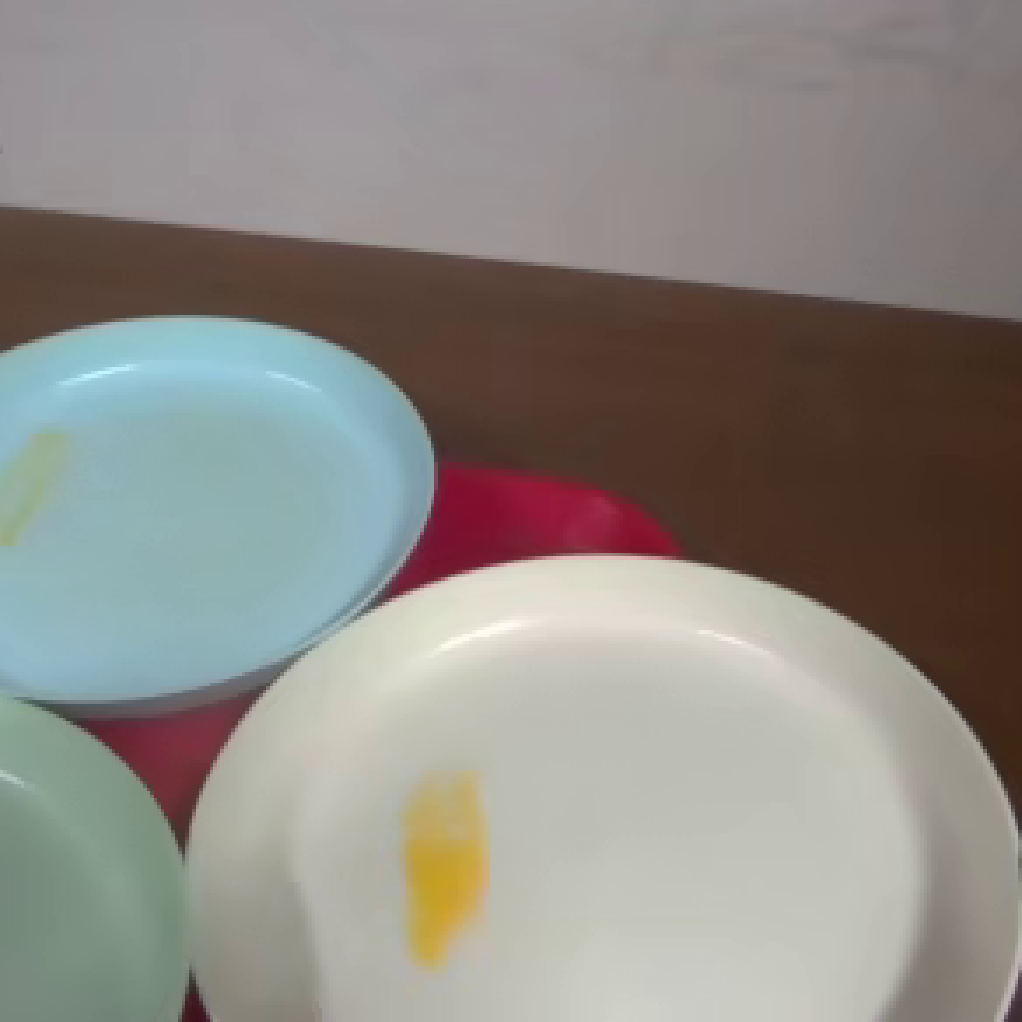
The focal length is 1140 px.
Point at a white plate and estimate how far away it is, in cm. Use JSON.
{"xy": [705, 778], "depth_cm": 28.8}
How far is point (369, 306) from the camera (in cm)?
57.0
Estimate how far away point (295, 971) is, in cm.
24.6
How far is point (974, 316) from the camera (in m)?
0.61
